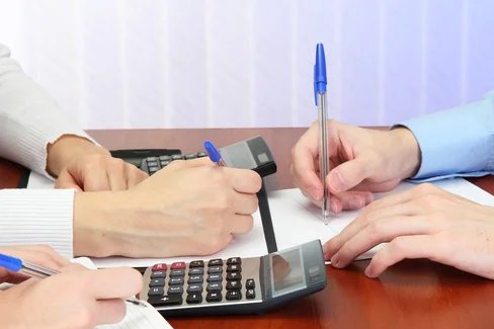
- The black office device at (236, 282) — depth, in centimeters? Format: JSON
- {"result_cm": 93.6}
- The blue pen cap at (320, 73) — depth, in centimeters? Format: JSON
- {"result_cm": 109.7}
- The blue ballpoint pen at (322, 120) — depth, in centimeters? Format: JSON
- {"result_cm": 113.2}
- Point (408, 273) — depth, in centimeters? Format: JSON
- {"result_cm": 99.3}
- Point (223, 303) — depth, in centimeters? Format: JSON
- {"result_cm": 91.6}
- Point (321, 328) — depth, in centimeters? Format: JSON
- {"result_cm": 90.2}
